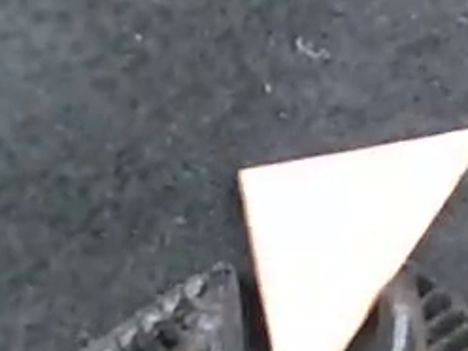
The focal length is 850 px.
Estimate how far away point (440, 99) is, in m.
0.12
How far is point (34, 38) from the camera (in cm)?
11.0
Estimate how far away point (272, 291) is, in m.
0.12
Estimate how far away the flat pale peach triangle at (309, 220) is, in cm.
11.8
